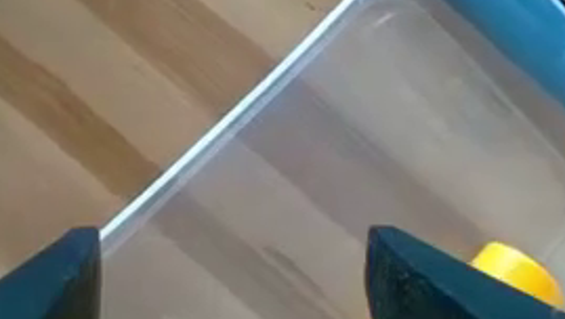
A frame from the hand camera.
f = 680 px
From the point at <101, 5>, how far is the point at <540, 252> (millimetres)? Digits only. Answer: 191
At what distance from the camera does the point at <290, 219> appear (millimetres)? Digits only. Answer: 253
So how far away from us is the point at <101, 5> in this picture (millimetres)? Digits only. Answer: 241
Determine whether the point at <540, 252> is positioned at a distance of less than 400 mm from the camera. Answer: Yes.
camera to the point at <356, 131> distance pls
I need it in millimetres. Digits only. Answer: 263
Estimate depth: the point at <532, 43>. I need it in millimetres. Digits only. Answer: 263
